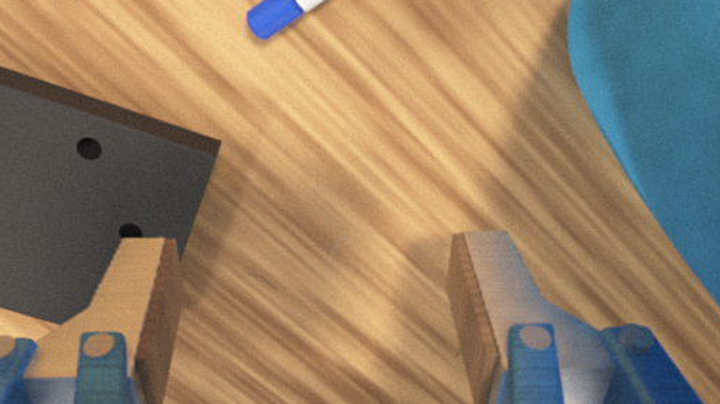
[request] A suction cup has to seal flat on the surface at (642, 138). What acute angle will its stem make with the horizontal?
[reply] 5°
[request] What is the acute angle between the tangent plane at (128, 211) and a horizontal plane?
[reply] 0°
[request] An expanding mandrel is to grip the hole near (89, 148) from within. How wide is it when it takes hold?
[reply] 0.5 cm
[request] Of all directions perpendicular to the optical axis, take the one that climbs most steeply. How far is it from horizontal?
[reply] 29°
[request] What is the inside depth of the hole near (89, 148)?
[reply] 0.7 cm
